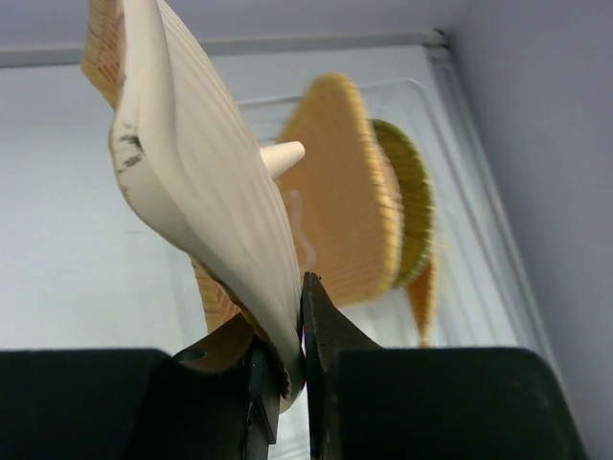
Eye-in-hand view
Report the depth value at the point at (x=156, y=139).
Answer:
6.3 centimetres
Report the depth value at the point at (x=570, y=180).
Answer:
45.2 centimetres
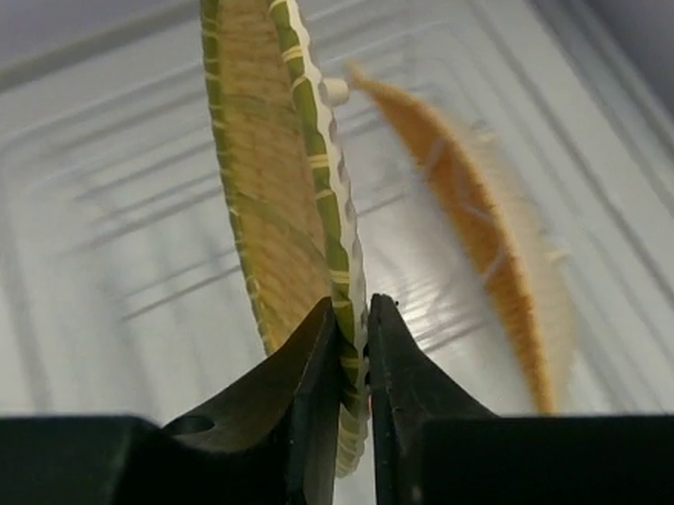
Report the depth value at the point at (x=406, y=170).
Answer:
45.4 centimetres
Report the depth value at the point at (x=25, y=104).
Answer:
51.6 centimetres
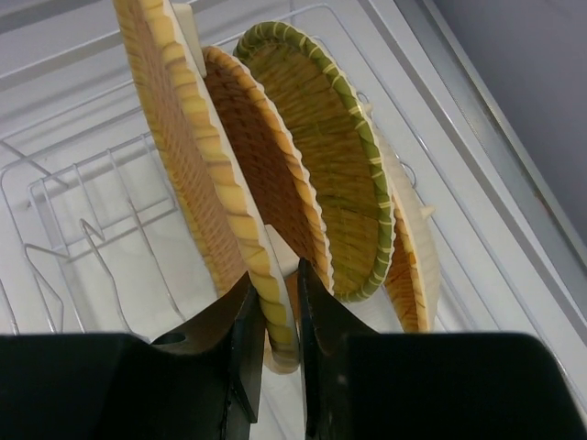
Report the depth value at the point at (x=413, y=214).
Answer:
21.1 centimetres
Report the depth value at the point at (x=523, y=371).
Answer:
3.1 centimetres
